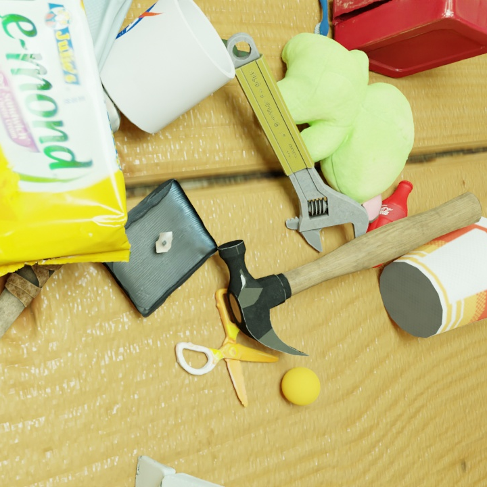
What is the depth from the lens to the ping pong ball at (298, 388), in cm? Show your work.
Edges: (280, 386), (320, 386)
Physical span parallel to the image plane ≈ 4.3 cm
Span in pixels = 320 - 280 = 40 px
Focal length ≈ 620 px
Depth = focal length * physical span / span in pixels = 620 * 4.3 / 40 = 66.7 cm
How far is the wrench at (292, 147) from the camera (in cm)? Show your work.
Edges: (225, 41), (355, 237)
Physical span parallel to the image plane ≈ 24.2 cm
Span in pixels = sqrt((355 - 225)^2 + (237 - 41)^2) = 235 px
Depth = focal length * physical span / span in pixels = 620 * 24.2 / 235 = 63.8 cm
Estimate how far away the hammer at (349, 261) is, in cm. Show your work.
Edges: (223, 261), (481, 208)
Physical span parallel to the image plane ≈ 27.8 cm
Span in pixels = sqrt((481 - 223)^2 + (261 - 208)^2) = 263 px
Depth = focal length * physical span / span in pixels = 620 * 27.8 / 263 = 65.5 cm
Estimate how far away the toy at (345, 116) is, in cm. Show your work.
Edges: (283, 49), (400, 174)
Physical span parallel to the image plane ≈ 18.8 cm
Span in pixels = sqrt((400 - 283)^2 + (174 - 49)^2) = 171 px
Depth = focal length * physical span / span in pixels = 620 * 18.8 / 171 = 68.2 cm
